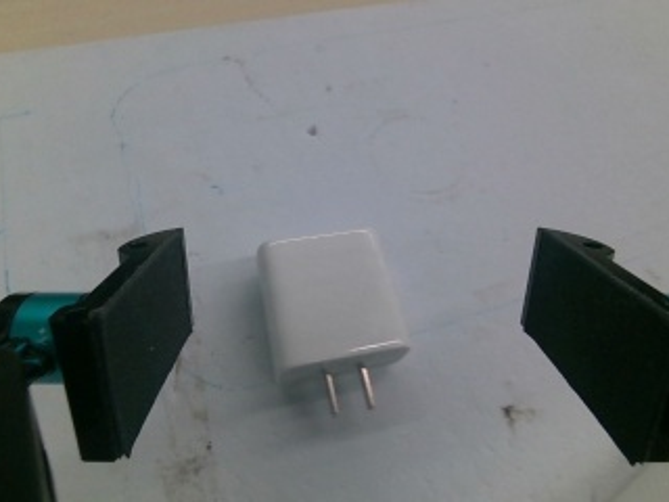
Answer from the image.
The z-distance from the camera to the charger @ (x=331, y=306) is 15.8 centimetres.
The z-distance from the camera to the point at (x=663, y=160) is 25.4 centimetres.
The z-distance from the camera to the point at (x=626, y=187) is 24.1 centimetres.
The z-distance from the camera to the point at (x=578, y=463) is 16.9 centimetres.
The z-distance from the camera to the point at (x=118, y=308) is 7.4 centimetres.
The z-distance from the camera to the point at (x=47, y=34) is 24.6 centimetres.
